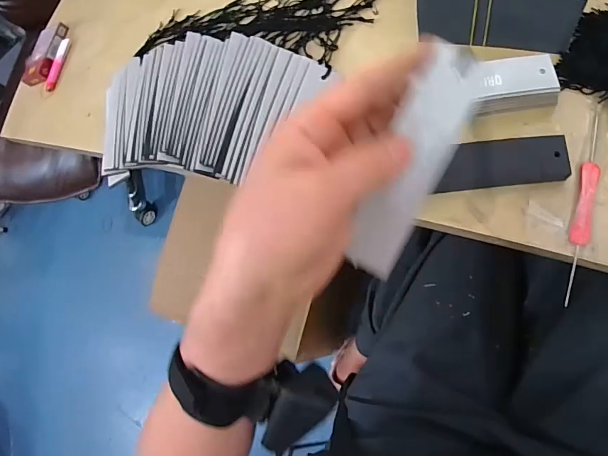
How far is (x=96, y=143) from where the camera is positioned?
0.452 meters

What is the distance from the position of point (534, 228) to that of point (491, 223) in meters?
0.032

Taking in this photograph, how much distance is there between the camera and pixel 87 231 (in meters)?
1.319

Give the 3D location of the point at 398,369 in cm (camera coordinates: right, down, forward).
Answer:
(9.2, 14.3, 41.7)

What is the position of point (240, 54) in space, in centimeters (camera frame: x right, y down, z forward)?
(-6.5, -15.5, 37.2)

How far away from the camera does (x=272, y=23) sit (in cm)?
39.5

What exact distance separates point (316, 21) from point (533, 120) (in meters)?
0.216

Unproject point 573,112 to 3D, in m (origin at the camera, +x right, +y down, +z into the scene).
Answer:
(0.204, -0.096, 0.286)

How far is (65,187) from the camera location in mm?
945

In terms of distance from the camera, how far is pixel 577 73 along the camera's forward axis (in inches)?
11.45

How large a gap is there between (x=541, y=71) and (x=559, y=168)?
77mm

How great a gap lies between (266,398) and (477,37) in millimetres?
309

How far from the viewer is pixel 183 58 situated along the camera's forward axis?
1.302 feet

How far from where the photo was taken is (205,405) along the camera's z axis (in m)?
0.223

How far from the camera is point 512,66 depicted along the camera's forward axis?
27.9 cm

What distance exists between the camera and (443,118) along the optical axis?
8.16 inches
